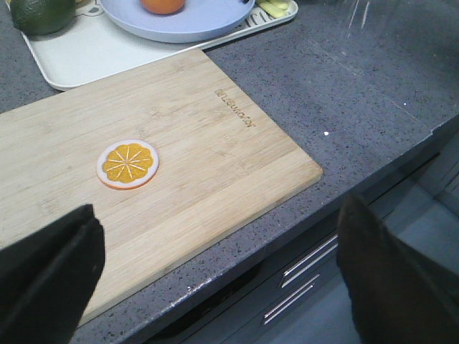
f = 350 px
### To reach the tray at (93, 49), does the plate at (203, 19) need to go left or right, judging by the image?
left

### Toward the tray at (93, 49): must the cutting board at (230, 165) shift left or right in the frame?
left

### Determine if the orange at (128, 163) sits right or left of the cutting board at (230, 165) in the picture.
left

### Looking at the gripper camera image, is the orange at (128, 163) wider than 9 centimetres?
no

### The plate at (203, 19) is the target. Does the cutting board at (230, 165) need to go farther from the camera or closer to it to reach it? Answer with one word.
farther

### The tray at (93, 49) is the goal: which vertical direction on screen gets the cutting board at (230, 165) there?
up

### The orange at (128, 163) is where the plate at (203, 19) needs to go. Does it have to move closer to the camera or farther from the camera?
closer

